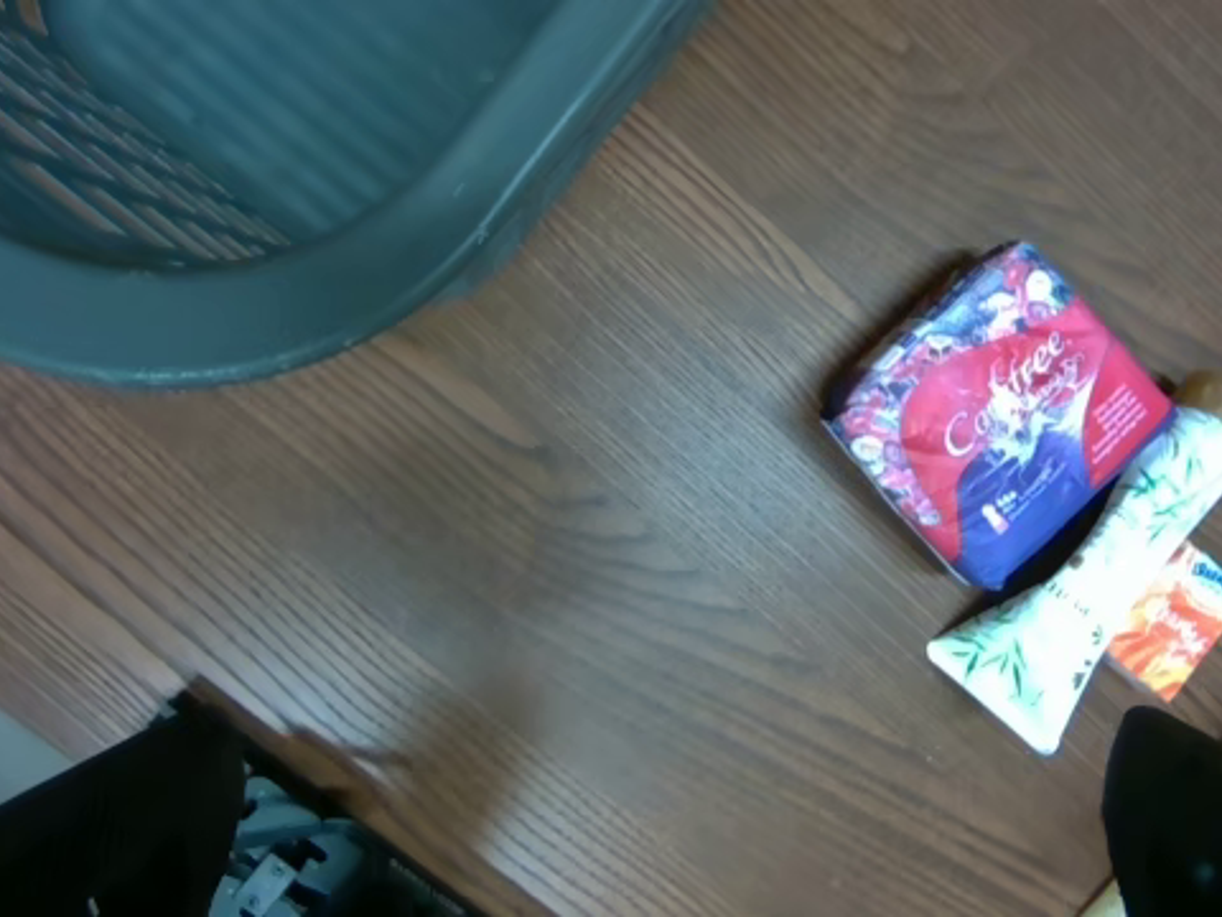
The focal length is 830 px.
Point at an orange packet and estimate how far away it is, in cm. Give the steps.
Position in the image: (1192, 602)
Edge pixels: (1133, 679), (1217, 567)
Apparent size = sqrt((1217 - 1133)^2 + (679 - 567)^2) = 140 px
True size: about 7.3 cm
Depth = focal length * true size / apparent size = 830 * 7.3 / 140 = 43.3 cm
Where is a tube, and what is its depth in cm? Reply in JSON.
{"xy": [1022, 653], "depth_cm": 40.4}
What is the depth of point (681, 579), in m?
0.43
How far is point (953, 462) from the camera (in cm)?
37.6
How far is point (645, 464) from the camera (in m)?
0.42
